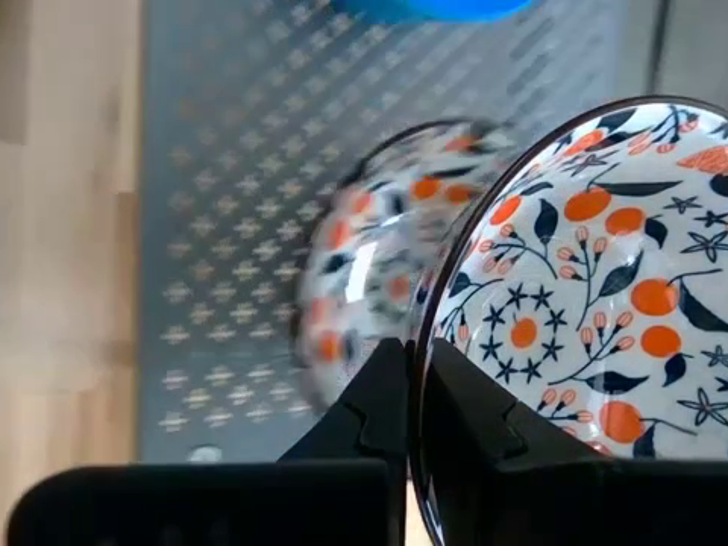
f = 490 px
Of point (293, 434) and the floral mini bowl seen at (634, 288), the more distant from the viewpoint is point (293, 434).
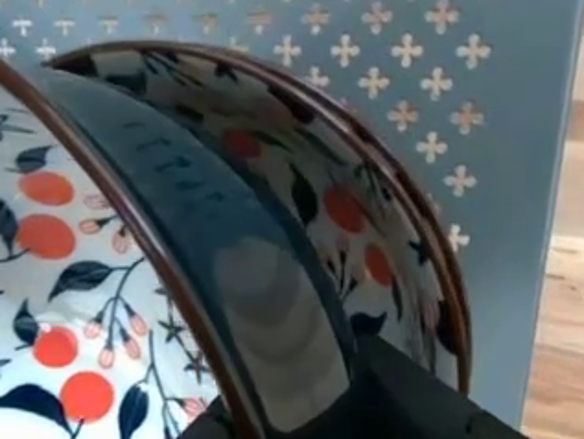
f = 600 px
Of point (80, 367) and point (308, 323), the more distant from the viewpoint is point (80, 367).
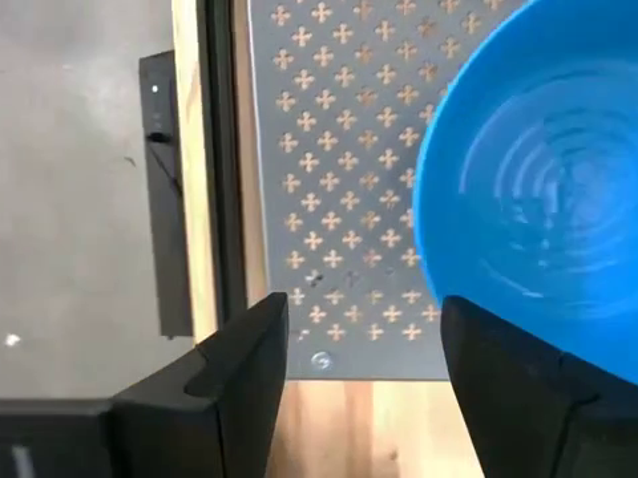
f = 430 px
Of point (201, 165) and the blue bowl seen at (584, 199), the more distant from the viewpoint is point (201, 165).
